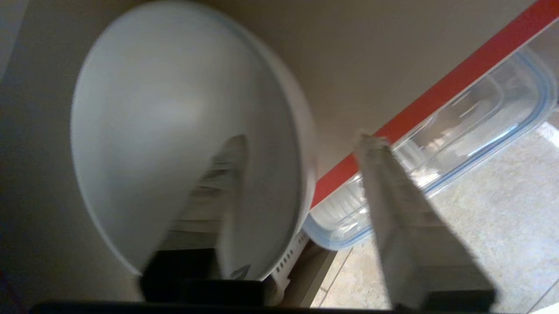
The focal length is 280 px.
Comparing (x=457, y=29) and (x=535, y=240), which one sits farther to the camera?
(x=535, y=240)

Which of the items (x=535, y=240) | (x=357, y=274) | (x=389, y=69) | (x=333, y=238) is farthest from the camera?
(x=357, y=274)

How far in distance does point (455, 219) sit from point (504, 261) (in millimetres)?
116

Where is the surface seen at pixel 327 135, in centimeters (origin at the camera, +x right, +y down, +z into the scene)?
(2.5, -1.3, 15.3)

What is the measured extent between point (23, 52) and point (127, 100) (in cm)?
20.5

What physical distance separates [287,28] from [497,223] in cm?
61.2

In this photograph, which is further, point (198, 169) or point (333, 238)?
point (333, 238)

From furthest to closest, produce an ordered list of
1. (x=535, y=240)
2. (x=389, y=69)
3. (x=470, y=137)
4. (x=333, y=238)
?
(x=535, y=240)
(x=333, y=238)
(x=470, y=137)
(x=389, y=69)

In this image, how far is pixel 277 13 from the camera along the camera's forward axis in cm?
15.6

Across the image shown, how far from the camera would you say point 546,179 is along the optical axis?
1.653 feet

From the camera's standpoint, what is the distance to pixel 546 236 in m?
0.514

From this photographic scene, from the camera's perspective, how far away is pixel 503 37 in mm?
110

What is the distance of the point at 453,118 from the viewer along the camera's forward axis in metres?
0.299

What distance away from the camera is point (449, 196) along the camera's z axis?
0.579 m

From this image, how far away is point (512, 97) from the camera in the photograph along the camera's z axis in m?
0.263

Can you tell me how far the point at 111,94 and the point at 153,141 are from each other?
0.030m

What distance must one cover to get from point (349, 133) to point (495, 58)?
0.068 metres

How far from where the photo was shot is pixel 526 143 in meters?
0.514

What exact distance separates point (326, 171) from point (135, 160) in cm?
10.2

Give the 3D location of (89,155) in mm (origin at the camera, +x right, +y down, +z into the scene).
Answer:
(-96, -2, 139)

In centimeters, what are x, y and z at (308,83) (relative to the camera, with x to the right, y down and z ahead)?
(1.5, -4.1, 15.2)

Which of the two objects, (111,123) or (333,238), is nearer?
(111,123)

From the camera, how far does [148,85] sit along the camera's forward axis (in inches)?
5.35
